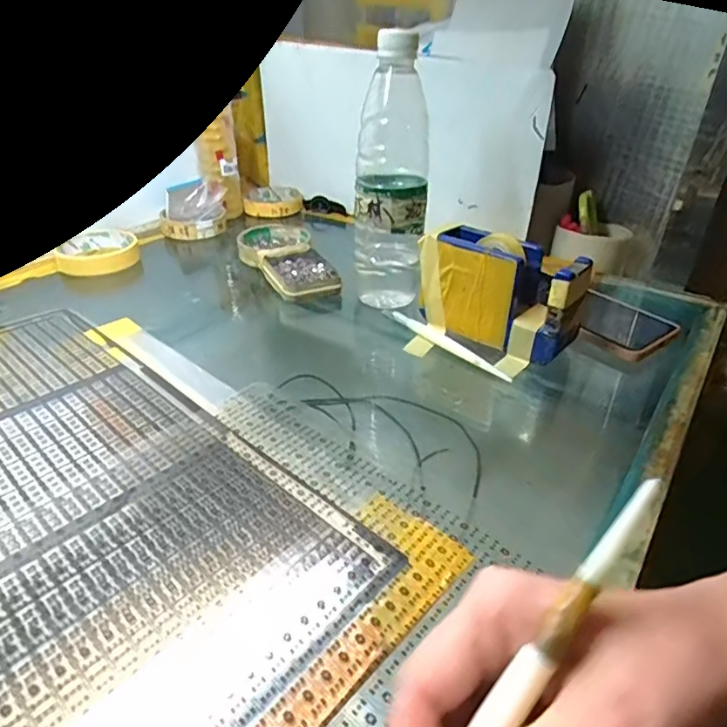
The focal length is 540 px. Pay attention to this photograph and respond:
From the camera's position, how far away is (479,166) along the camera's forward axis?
2.038 feet

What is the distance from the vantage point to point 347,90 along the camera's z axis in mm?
689

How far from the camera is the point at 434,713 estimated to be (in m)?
0.160

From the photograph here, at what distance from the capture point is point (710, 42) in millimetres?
531

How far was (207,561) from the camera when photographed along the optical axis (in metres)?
0.265

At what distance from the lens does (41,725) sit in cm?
20.4

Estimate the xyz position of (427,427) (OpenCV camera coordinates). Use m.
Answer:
(0.074, 0.074, 0.625)

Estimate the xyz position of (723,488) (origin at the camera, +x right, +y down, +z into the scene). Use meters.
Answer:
(0.320, 0.111, 0.482)

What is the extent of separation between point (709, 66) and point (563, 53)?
0.186 m

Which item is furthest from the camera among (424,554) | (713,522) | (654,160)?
(654,160)

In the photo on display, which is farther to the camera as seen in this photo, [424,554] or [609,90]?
[609,90]

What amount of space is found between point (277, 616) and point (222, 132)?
0.641 m

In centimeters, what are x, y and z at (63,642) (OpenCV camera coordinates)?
(-12.8, 11.9, 23.1)

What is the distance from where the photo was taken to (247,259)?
0.618 meters

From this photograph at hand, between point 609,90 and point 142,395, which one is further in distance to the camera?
point 609,90

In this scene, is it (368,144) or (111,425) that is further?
(368,144)

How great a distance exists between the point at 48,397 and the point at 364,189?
30.0 cm

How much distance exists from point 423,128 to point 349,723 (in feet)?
1.410

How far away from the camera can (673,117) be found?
1.901 feet

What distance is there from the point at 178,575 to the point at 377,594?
9.5 cm

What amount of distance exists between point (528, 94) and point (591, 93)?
170 mm

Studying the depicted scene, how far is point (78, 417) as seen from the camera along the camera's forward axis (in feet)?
1.196

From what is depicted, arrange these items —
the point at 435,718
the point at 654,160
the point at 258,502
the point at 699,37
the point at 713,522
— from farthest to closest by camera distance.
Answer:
the point at 654,160
the point at 699,37
the point at 713,522
the point at 258,502
the point at 435,718
